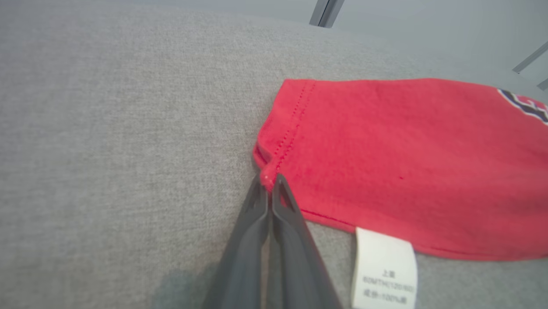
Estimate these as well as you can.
[request] Give the depth of point (226, 30) relative to the camera.
A) 11.5 cm
B) 7.3 cm
C) 4.6 cm
D) 18.1 cm
[reply] D
[request] Give the depth of point (174, 83) relative to the camera.
A) 8.6 cm
B) 12.7 cm
[reply] B
[request] Give the depth of point (263, 113) relative to the camera.
A) 8.0 cm
B) 12.9 cm
C) 4.9 cm
D) 20.9 cm
[reply] B
